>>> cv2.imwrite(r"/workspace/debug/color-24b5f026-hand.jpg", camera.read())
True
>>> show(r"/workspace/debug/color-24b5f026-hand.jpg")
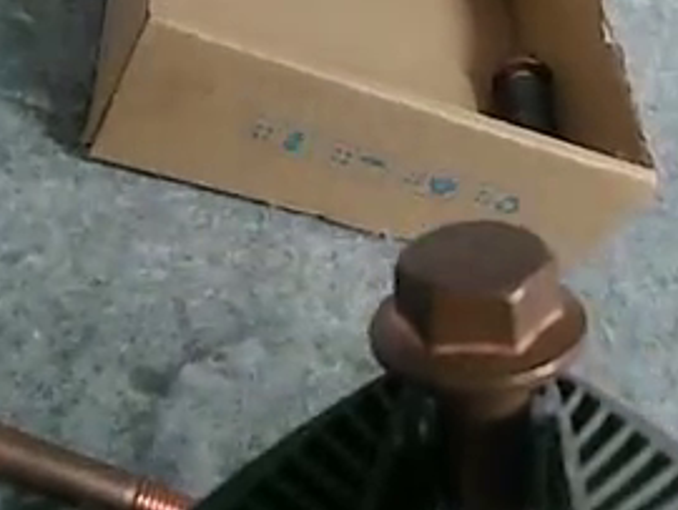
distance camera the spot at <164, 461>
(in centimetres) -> Close to 26.2 centimetres.
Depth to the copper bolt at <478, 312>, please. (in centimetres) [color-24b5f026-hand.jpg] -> Approximately 10.6 centimetres.
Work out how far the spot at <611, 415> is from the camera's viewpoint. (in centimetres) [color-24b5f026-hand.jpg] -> I'd estimate 10.7 centimetres.
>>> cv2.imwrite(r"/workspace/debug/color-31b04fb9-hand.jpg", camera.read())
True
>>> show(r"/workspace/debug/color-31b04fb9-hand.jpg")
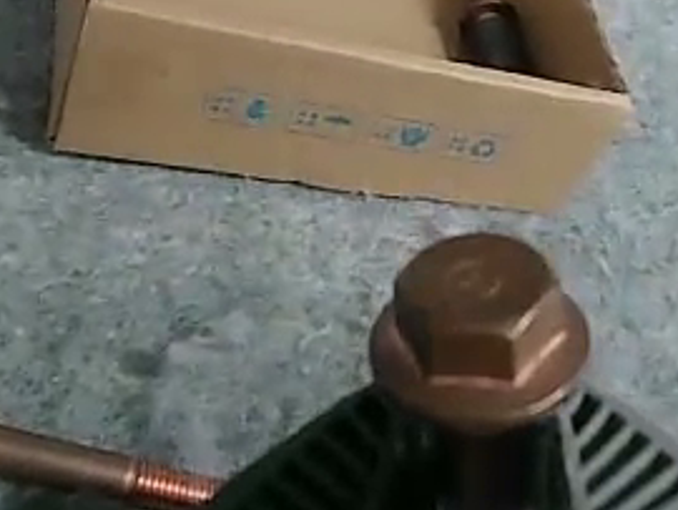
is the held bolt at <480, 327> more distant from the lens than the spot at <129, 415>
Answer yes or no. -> No
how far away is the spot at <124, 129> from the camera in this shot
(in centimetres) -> About 29.7 centimetres.
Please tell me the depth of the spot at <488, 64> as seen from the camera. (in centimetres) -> It's 37.0 centimetres away.
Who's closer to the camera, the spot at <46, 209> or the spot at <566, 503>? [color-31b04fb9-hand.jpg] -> Going with the spot at <566, 503>.
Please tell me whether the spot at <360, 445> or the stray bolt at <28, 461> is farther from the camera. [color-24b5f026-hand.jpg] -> The stray bolt at <28, 461>, it's more distant.
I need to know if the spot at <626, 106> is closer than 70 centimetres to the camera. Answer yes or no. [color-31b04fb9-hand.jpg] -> Yes
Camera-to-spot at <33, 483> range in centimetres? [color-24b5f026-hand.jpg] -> It's 24.1 centimetres away.
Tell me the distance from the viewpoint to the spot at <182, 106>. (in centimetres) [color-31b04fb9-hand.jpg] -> Its depth is about 29.2 centimetres.
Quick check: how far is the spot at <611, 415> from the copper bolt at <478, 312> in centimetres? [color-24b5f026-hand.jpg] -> 1.6 centimetres
